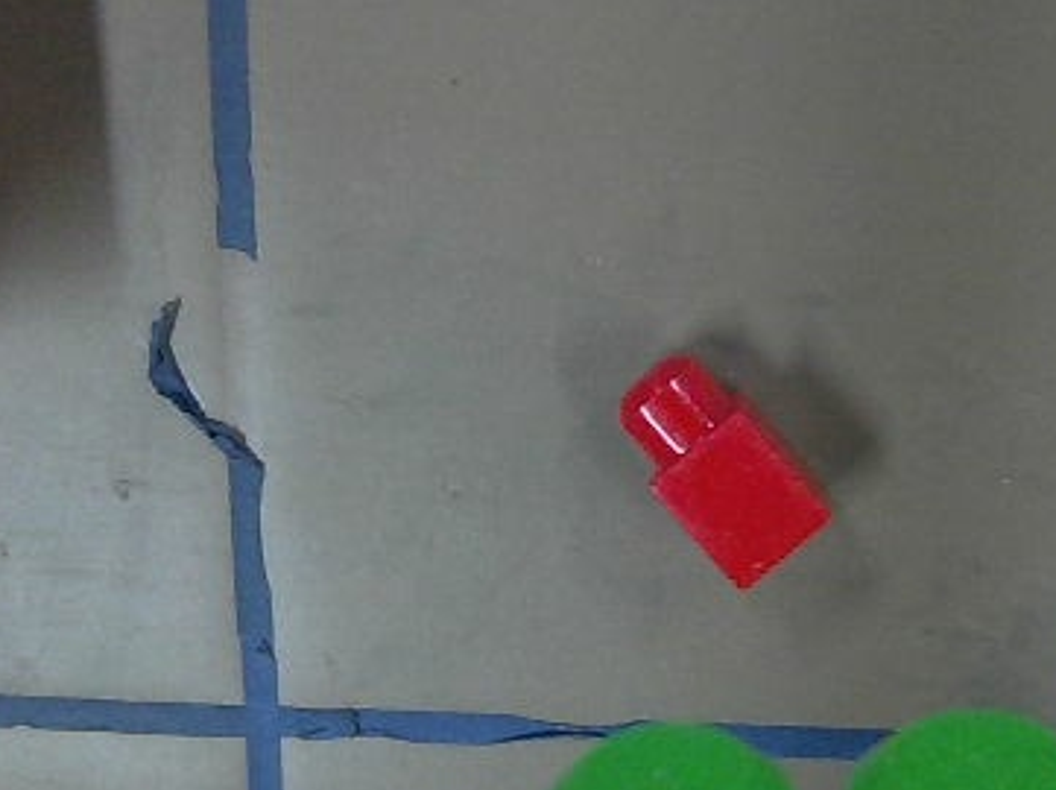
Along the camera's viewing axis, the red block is 34.3 cm out.
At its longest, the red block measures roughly 5.8 cm.
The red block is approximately 3.2 cm in width.
